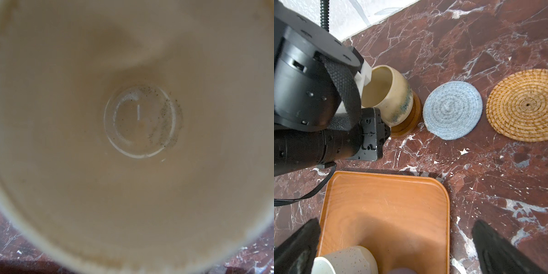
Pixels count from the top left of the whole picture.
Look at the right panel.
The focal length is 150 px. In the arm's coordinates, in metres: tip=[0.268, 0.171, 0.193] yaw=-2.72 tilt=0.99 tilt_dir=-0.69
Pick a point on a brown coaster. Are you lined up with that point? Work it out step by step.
Brown coaster: pixel (411, 121)
Spot straight below the gripper: (458, 212)
Error right in the image ≈ -0.064 m
Error up in the image ≈ 0.159 m
Image right, in the arm's axes = (cos(yaw), sin(yaw)) = (cos(-2.72), sin(-2.72)) = (-0.912, -0.409)
Image up, in the arm's axes = (-sin(yaw), cos(yaw)) = (0.409, -0.912)
Move = error right × image right + error up × image up = -0.064 × (-0.912, -0.409) + 0.159 × (0.409, -0.912) = (0.123, -0.119) m
Goal = tip + move = (0.268, 0.171) + (0.123, -0.119) = (0.391, 0.052) m
Distance to move = √(0.123² + (-0.119)²) = 0.171 m
Lined up (within 0.02 m)? 0.171 ≥ 0.02, so no
